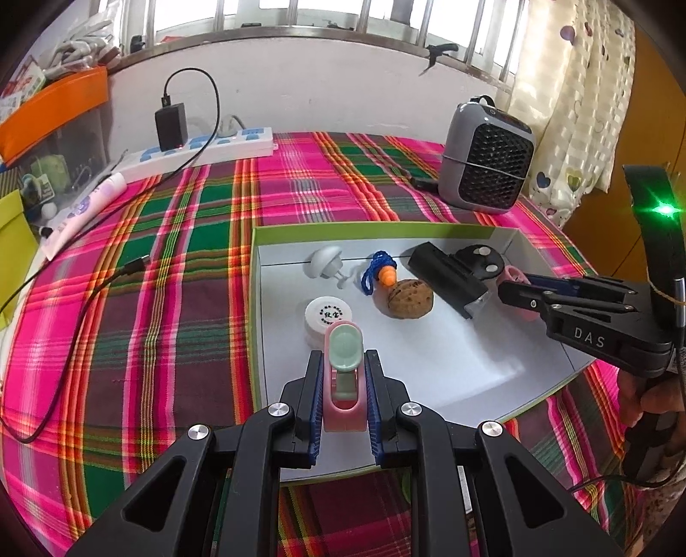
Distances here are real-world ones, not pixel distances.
How far does the spot at 447,157 sit from the spot at 302,316? Reply in plain English.
Answer:
The direct distance between the spot at 302,316 and the spot at 447,157 works out to 23.1 centimetres.
depth of the spot at 351,185
Reply in plain English.
Answer:
The z-distance from the camera to the spot at 351,185 is 28.6 centimetres.
What depth does the camera see the spot at 302,316 at? Reply in plain English.
Answer:
From the lens, the spot at 302,316 is about 16.3 centimetres away.
camera to the spot at 561,338 distance pls
Reply in plain English.
Answer:
The camera is separated from the spot at 561,338 by 10.5 centimetres.
At what distance from the camera does the spot at 502,399 appear? Reply in plain English.
Answer:
The distance between the lens and the spot at 502,399 is 13.9 centimetres.
